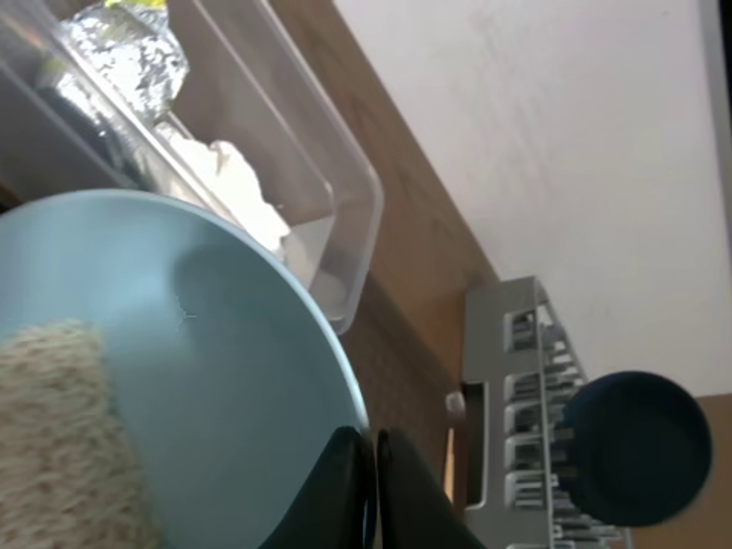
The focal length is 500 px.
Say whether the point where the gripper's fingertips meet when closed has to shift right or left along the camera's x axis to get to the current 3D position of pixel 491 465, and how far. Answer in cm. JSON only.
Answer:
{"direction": "right", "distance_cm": 13.6}

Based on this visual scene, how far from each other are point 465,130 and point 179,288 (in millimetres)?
611

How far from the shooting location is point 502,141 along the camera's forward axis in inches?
26.90

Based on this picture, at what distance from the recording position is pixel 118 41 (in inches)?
9.60

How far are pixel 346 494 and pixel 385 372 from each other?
1.336 ft

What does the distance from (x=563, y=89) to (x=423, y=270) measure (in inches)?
11.36

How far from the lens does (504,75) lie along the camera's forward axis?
2.016 ft

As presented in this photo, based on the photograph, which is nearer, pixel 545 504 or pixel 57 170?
pixel 57 170

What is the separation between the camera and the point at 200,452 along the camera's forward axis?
0.139 meters

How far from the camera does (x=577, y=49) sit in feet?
1.896

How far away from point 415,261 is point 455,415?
0.185m

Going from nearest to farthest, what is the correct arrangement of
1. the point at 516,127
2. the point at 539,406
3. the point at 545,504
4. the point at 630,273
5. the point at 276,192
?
the point at 276,192 < the point at 545,504 < the point at 539,406 < the point at 516,127 < the point at 630,273

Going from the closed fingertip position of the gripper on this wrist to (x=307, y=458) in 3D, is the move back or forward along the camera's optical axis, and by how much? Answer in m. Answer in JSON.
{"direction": "forward", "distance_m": 0.031}

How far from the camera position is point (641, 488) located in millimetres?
600

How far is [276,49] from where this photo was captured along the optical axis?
0.279 m

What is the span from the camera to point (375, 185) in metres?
0.326

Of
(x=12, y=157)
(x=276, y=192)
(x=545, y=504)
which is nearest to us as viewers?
(x=12, y=157)

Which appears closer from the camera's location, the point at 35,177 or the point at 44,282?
the point at 44,282

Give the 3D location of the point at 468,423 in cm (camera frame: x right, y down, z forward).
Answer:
(12.0, 17.4, 57.7)

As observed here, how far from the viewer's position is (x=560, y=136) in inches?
26.14

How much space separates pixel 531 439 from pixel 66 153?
0.499m

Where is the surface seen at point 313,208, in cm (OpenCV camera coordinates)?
(-3.6, -4.6, 34.3)

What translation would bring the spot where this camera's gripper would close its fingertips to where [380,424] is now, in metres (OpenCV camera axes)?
(0.013, 0.099, 0.342)

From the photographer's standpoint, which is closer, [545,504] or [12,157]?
[12,157]

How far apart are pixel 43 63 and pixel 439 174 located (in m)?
0.572

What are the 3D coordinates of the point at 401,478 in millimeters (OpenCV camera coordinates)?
(5, 29, 70)

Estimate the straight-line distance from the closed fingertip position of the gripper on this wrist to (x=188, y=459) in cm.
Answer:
6.9
